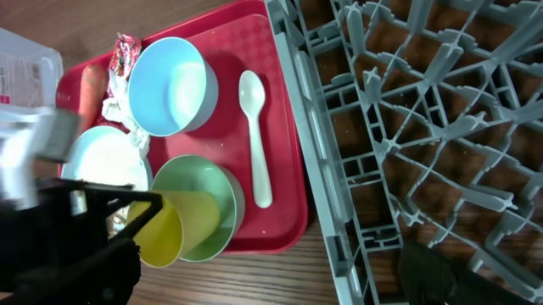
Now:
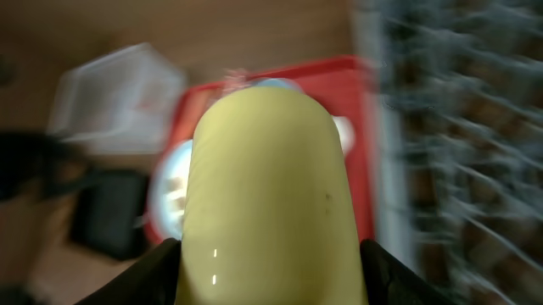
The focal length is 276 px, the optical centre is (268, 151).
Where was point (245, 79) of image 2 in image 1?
[134, 45]
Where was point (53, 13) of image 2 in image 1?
out of view
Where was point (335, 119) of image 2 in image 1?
[245, 75]
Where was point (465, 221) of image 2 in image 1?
[391, 157]
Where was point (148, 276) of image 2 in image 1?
on the gripper
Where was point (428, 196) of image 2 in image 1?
[354, 139]
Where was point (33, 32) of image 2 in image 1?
out of view
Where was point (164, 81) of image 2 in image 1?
[30, 65]
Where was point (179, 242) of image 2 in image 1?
on the gripper
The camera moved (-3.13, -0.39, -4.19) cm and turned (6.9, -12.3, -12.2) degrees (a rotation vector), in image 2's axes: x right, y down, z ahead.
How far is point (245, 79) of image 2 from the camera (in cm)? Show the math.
Same point in image 1: (134, 45)
Lens distortion: small
Without the rotation = (134, 45) rotated by (-6.9, 12.3, 12.2) degrees = (223, 70)
Parallax in x = 223 - 245 = -22 px
Pixels from centre = 223 - 268 = -45 px
Depth = (focal length × move right - pixels from centre × move ahead) / parallax = (276 × (-3.13) - (-45) × (-4.19)) / (-22) = (-863.88 - 188.55) / (-22) = -1052.43 / (-22) = 47.8 cm
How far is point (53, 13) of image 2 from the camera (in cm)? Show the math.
Same point in image 1: out of view, so can't triangulate
Estimated depth ≈ 81.1 cm
